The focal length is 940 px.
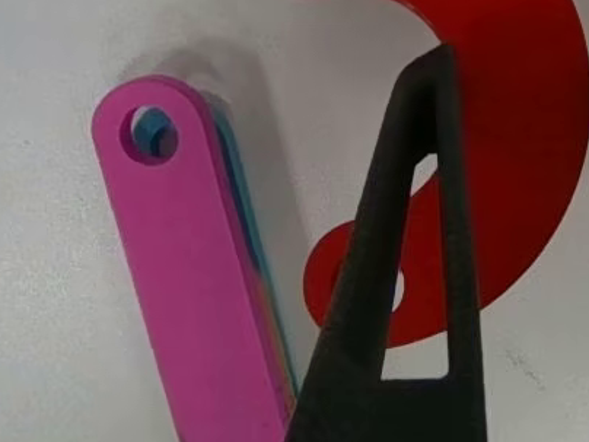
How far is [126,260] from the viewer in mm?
178

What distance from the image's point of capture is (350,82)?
0.509ft

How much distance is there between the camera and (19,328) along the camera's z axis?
18.8 cm

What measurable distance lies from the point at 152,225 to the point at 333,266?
0.101 ft

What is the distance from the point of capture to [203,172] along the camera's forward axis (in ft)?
0.513

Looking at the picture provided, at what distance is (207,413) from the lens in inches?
6.80

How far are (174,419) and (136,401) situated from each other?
0.046 feet

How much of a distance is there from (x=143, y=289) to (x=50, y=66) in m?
0.042

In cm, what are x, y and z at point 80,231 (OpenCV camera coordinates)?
(-3.7, 0.1, 17.8)

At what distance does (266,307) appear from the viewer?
0.168 metres

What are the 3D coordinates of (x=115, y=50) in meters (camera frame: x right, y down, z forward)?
(-0.030, -0.029, 0.165)

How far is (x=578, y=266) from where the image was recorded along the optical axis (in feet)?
0.506

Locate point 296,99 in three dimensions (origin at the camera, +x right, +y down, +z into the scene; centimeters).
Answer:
(0.1, -2.0, 15.9)

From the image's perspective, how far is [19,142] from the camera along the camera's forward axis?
0.176 metres

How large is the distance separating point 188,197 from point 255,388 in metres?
0.035

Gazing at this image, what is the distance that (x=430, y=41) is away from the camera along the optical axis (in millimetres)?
149
